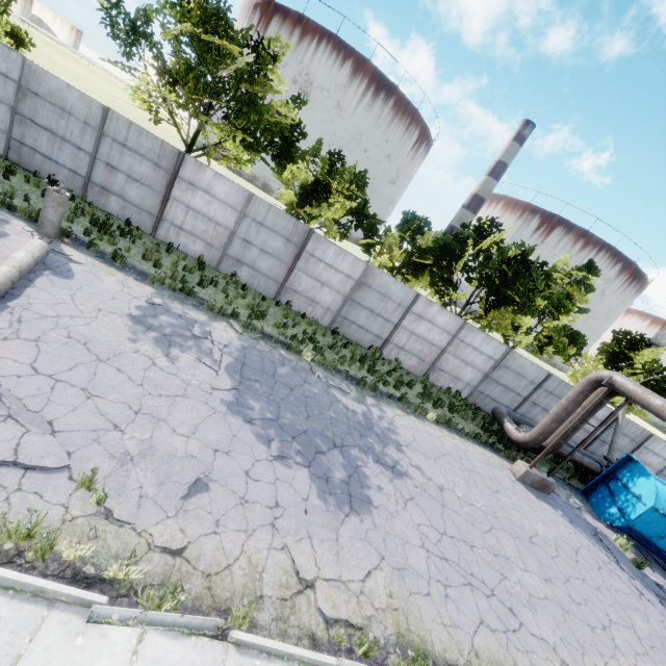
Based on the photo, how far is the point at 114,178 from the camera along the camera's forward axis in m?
13.3

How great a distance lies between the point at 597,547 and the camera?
11.8m

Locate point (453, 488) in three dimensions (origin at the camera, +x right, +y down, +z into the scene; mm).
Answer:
(3601, 4661, 9977)

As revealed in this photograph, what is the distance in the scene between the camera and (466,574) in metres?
7.25

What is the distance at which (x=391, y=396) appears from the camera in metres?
13.1

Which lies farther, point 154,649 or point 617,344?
point 617,344

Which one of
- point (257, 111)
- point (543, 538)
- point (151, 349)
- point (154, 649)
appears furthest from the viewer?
point (257, 111)

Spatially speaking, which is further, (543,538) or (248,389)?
(543,538)

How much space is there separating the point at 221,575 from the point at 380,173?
82.0 m

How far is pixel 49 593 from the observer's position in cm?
359

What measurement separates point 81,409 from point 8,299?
341cm

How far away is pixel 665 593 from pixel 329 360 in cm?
1403

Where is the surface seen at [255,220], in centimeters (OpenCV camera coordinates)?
(-332, -483, 1424)

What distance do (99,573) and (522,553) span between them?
996 centimetres

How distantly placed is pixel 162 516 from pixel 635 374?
91.5 feet

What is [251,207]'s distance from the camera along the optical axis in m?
14.0

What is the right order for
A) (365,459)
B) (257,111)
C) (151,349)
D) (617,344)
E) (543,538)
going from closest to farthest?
(151,349) < (365,459) < (543,538) < (257,111) < (617,344)

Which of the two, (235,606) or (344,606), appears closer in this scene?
(235,606)

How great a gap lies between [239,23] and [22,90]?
8137 centimetres

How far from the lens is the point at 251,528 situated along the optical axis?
217 inches

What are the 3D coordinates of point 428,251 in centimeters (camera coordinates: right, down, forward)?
(550, -472, 1925)

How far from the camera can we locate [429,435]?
12227 millimetres

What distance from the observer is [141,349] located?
25.7ft
